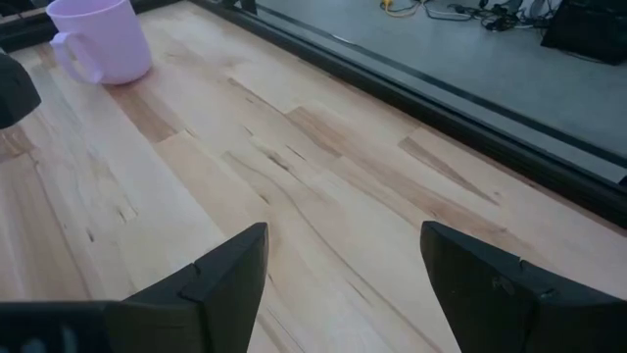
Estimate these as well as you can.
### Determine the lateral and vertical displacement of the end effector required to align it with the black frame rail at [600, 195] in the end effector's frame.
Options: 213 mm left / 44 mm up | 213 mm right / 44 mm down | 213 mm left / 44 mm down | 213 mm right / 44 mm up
213 mm right / 44 mm down

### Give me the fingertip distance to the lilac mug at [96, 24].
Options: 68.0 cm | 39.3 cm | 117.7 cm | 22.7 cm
39.3 cm

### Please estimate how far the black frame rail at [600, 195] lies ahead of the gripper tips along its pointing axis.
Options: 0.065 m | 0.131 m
0.131 m

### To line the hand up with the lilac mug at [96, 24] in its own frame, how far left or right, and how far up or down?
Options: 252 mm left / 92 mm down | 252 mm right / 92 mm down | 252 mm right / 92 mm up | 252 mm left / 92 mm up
252 mm left / 92 mm up

